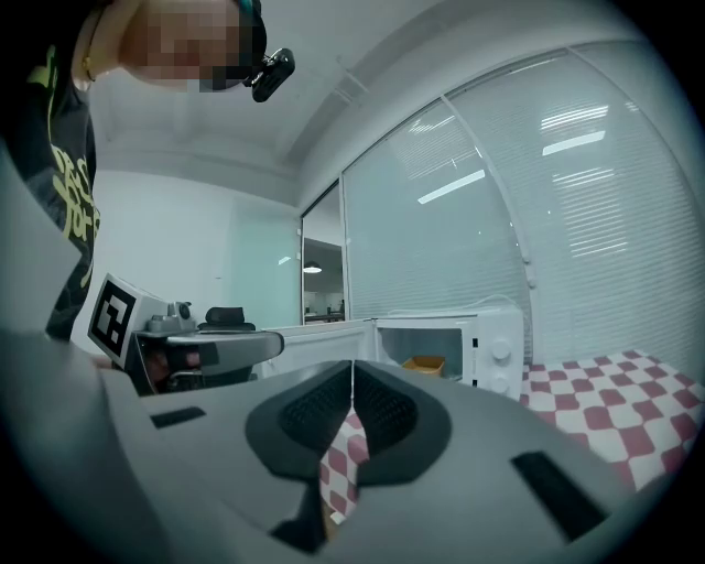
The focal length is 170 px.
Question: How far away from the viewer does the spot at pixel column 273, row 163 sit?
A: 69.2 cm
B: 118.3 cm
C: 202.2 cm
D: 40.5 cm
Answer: C

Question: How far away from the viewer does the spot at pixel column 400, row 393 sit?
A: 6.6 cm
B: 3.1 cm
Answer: A

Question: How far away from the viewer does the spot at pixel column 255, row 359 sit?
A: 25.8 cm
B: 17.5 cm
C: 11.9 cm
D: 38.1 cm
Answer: C

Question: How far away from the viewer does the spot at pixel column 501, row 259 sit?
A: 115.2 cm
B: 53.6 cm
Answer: B

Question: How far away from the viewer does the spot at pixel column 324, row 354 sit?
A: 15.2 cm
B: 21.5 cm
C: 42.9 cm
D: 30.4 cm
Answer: C

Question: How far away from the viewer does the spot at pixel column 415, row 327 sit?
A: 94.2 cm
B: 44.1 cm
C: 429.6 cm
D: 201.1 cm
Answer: B

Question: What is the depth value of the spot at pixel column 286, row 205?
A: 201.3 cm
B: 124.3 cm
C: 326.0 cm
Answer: A

